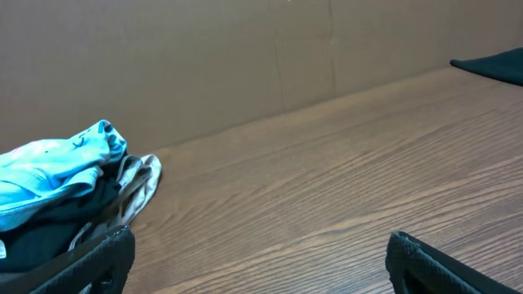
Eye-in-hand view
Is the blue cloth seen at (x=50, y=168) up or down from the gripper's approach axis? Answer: It's down.
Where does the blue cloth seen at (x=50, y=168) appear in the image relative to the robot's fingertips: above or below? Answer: The blue cloth seen at (x=50, y=168) appears above the robot's fingertips in the image.
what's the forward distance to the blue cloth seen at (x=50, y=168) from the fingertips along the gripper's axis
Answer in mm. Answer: I'd say 177 millimeters.
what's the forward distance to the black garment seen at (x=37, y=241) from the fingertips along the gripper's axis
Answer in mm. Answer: I'd say 115 millimeters.
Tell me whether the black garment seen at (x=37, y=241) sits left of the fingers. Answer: yes
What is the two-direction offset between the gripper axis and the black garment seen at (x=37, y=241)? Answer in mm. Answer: You'd move 215 millimeters left and 119 millimeters down.
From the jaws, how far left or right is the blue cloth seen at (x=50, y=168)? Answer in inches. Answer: Estimate: 9.2 inches left.
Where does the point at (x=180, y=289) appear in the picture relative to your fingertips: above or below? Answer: The point at (x=180, y=289) appears below the fingertips in the picture.
